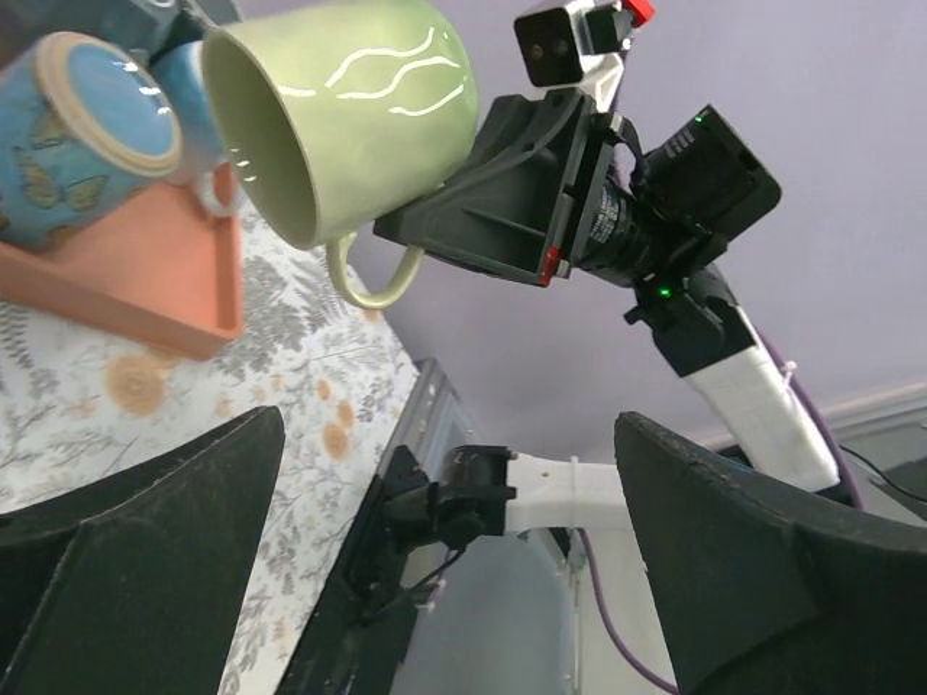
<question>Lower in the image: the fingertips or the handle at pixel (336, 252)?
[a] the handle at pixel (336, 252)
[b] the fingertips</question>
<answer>[b] the fingertips</answer>
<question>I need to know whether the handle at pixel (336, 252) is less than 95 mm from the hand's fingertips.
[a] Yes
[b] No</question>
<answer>[b] No</answer>
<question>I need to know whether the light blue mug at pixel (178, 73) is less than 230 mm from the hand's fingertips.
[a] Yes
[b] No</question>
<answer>[b] No</answer>
